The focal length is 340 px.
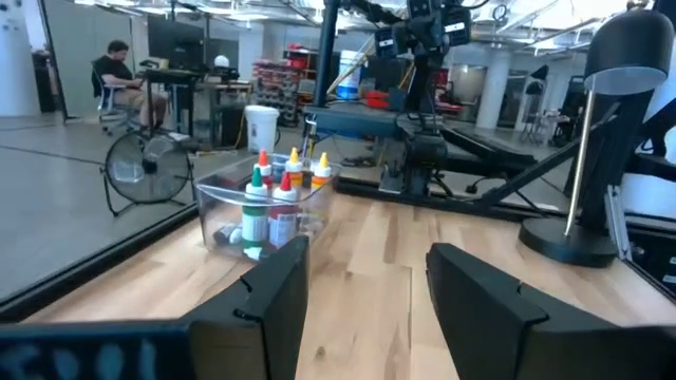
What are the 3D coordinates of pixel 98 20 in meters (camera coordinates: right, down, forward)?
(-2.871, -2.070, 4.009)

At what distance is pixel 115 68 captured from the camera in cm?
346.1

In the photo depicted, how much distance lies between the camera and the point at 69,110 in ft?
13.967

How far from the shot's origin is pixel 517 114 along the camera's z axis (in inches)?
150.61

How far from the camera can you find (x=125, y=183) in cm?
246.5

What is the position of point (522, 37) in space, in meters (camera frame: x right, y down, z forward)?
(2.017, -1.752, 3.766)

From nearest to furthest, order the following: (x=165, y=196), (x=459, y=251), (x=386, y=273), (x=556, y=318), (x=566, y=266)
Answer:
(x=556, y=318) < (x=459, y=251) < (x=386, y=273) < (x=566, y=266) < (x=165, y=196)

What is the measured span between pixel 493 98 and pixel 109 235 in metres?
3.752

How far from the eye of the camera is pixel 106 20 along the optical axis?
4.016 m

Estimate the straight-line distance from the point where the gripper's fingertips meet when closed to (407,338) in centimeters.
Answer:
24.3

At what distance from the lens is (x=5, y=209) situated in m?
2.266

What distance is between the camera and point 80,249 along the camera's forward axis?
1.894 meters

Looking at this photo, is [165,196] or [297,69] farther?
[297,69]

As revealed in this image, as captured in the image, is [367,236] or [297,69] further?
[297,69]

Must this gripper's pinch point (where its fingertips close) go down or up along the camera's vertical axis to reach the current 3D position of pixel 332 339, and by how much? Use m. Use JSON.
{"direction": "down", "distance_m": 0.111}

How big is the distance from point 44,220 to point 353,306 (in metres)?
2.659

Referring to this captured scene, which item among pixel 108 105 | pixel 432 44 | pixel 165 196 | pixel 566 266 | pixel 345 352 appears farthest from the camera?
pixel 108 105

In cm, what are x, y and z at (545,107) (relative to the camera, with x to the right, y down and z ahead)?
(224.1, -96.3, 371.5)

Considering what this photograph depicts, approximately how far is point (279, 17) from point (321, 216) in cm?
442.3

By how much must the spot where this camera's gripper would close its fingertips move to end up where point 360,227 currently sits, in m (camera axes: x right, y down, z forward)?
(0.022, 0.034, 0.450)

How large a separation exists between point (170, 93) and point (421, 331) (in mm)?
3958

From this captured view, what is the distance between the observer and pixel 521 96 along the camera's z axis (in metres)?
3.787

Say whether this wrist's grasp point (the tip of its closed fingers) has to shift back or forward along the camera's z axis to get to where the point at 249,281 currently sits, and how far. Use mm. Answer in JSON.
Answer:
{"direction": "back", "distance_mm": 37}

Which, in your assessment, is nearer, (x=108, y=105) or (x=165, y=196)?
(x=165, y=196)

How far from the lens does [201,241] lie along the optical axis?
461mm

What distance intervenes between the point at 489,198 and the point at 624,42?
33.3 centimetres

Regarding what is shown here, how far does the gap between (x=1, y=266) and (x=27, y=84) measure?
12.478 feet
